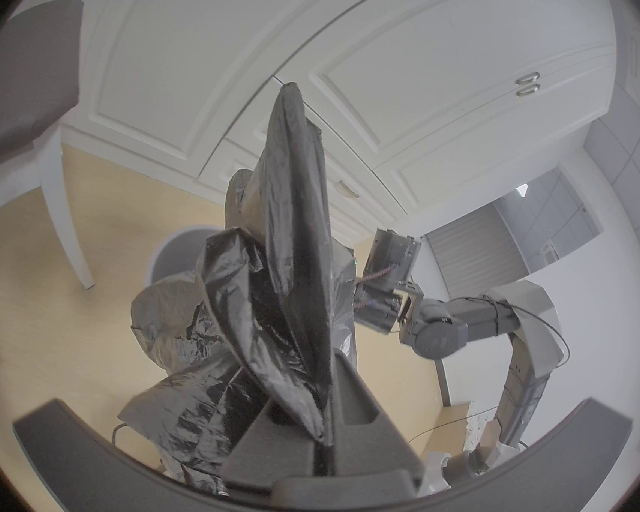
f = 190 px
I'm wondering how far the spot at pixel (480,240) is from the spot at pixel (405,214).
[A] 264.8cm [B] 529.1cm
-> B
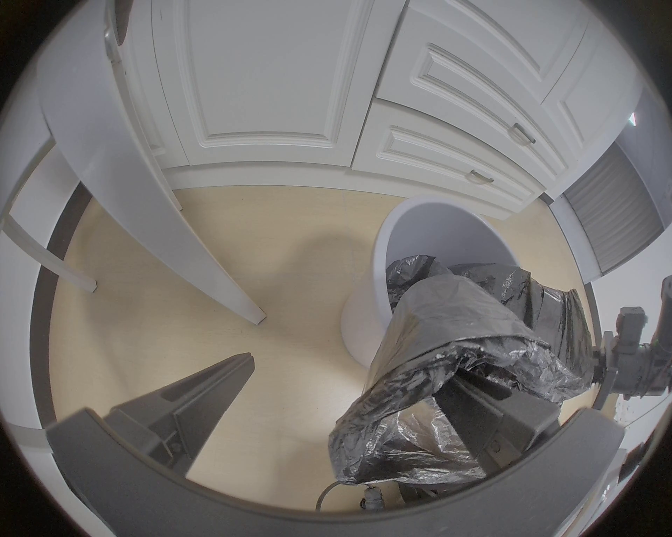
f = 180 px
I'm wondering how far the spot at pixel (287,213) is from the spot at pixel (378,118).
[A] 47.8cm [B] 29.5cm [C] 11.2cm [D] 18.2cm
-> B
